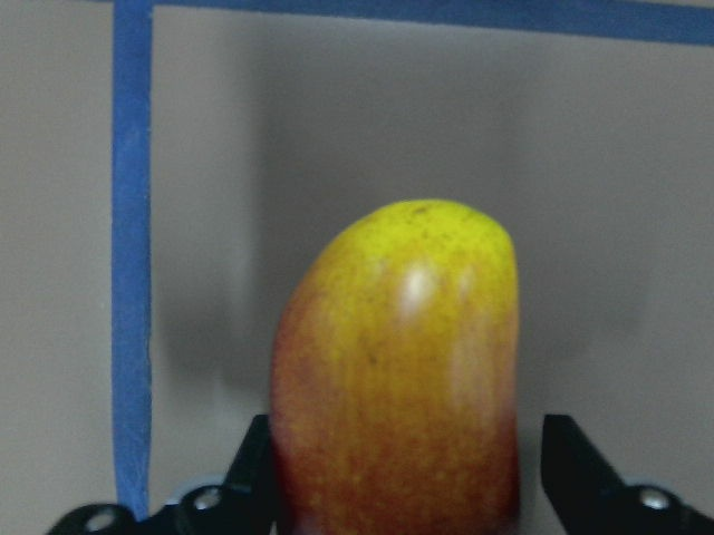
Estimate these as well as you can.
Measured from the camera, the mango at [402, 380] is 11.8 centimetres away.
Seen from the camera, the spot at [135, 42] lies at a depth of 15.6 centimetres.
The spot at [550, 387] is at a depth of 17.5 centimetres.
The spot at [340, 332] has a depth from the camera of 12.2 centimetres.
